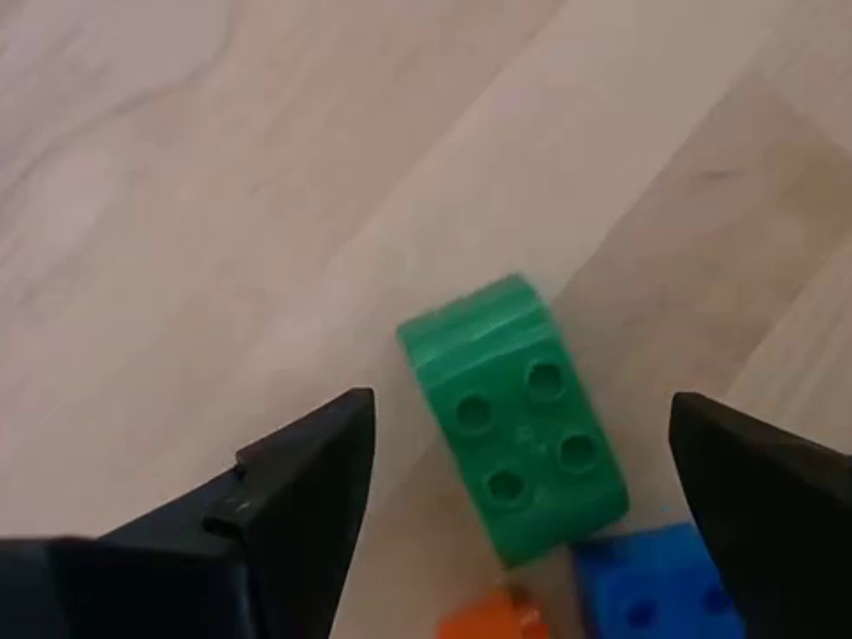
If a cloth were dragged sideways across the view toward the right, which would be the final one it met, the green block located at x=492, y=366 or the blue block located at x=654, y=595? the blue block
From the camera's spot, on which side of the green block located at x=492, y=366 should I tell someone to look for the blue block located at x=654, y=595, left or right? right
